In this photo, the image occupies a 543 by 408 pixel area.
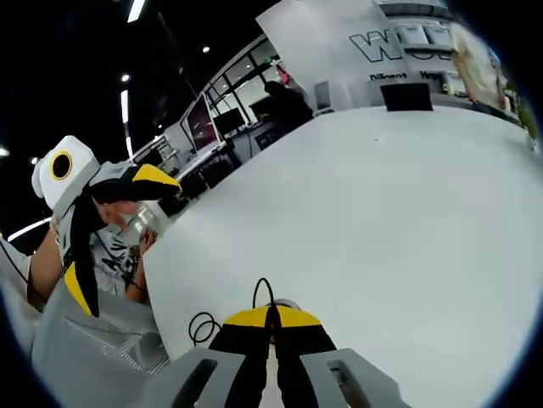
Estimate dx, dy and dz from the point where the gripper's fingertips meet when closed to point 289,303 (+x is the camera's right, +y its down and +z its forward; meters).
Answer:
(0.010, 0.014, 0.020)

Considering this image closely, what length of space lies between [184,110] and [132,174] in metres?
5.468

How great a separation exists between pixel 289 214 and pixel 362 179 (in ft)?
0.452

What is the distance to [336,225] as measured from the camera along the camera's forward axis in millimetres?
220

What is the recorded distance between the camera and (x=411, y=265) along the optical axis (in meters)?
0.130

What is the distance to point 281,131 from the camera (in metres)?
2.011

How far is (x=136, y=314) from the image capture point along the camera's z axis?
0.706 ft

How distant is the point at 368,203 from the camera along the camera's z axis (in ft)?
0.733

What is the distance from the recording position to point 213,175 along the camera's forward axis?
8.439 ft

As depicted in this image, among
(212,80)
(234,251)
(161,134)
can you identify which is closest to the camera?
(234,251)

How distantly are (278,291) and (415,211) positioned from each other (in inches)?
7.56

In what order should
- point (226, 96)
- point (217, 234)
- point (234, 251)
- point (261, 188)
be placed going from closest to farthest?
point (234, 251) < point (217, 234) < point (261, 188) < point (226, 96)

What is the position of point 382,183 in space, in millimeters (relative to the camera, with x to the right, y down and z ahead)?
(171, -54, 242)

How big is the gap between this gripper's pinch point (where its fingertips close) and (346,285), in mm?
71

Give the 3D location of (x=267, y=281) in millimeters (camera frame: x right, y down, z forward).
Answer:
(-7, 72, 193)

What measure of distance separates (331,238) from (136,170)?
21.9 centimetres

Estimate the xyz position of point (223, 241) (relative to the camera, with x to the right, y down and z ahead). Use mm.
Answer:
(-88, 43, 305)

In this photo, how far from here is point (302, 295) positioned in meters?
0.166

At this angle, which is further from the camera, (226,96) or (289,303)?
(226,96)

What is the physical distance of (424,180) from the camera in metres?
0.199

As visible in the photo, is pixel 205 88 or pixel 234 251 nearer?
pixel 234 251

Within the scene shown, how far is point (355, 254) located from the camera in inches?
6.87

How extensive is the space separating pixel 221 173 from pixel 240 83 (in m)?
2.352

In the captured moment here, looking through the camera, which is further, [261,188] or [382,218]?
[261,188]

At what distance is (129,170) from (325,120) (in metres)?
0.910

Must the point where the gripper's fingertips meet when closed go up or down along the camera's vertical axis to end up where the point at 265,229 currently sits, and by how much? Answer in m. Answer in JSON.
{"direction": "up", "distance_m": 0.044}

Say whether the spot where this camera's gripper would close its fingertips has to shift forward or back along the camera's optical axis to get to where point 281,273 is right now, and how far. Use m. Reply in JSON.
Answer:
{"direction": "forward", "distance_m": 0.074}
